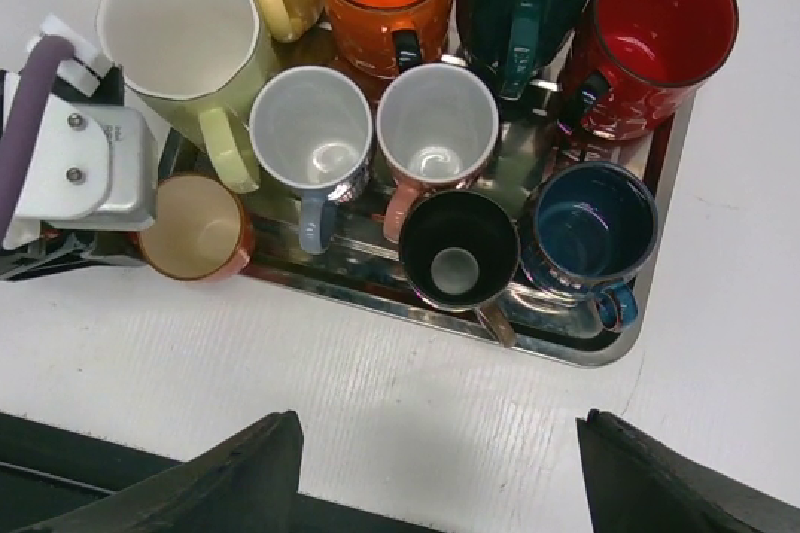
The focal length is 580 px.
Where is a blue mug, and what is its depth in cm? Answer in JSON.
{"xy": [590, 219], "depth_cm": 40.1}
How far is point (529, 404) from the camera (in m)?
0.40
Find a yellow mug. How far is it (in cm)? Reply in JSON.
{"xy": [194, 51], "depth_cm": 30.5}
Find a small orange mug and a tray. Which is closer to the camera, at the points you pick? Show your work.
Small orange mug: at (389, 32), depth ~ 34.4 cm
Tray: at (359, 271), depth ~ 39.9 cm
Depths: 34.4 < 39.9
Closer: small orange mug
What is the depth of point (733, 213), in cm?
41.6
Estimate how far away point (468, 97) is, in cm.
33.6
